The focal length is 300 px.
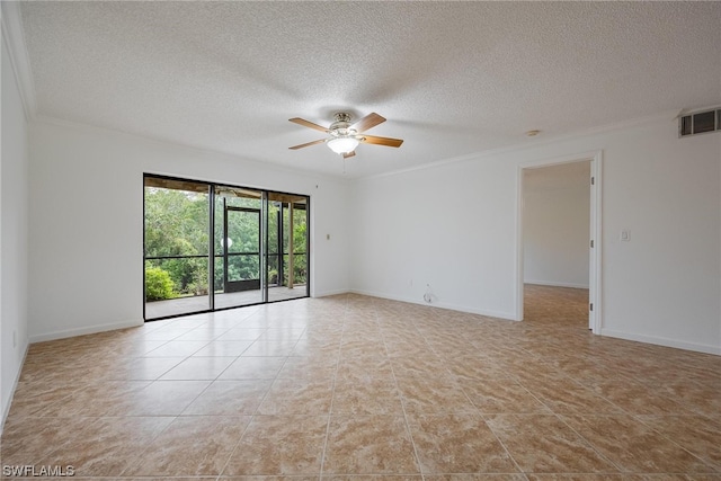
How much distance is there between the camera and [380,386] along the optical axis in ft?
7.90

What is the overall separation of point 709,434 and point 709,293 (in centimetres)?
208

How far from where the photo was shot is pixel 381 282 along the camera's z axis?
625 centimetres

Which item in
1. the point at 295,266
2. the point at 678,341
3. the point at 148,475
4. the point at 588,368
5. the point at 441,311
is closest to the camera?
the point at 148,475

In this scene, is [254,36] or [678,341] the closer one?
[254,36]

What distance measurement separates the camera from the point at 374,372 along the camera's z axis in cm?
268

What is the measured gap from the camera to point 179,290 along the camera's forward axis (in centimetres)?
505

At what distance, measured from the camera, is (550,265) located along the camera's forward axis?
8023 millimetres

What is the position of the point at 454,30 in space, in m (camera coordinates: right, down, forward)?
(0.62, -1.38, 1.97)

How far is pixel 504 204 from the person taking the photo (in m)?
4.54

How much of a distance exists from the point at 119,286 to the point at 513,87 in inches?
201

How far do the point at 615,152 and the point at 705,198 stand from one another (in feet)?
3.14

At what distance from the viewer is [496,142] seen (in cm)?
420

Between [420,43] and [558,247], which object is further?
[558,247]

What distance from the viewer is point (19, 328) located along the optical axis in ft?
8.96

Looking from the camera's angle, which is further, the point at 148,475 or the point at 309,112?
the point at 309,112

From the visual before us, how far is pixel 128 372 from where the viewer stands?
2.66m

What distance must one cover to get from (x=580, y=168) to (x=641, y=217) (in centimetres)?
242

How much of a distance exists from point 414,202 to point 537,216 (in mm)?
4728

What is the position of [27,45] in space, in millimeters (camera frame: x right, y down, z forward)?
(-2355, -1379, 2111)

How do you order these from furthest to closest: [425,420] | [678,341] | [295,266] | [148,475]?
[295,266]
[678,341]
[425,420]
[148,475]

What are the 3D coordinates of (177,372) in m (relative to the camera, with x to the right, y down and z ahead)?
(-1.64, 1.18, 2.67)

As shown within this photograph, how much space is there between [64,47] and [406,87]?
2.59 m
